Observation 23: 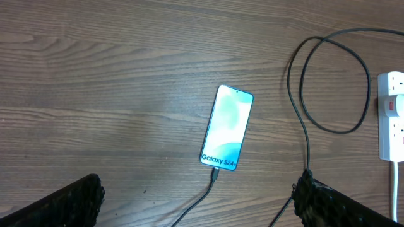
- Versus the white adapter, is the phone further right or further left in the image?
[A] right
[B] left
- B
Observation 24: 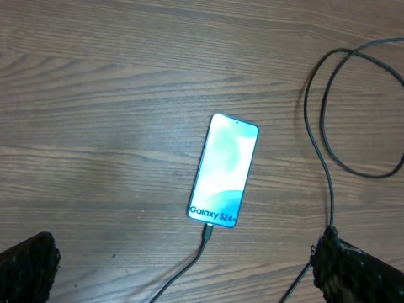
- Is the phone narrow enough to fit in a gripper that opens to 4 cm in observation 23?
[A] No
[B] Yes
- A
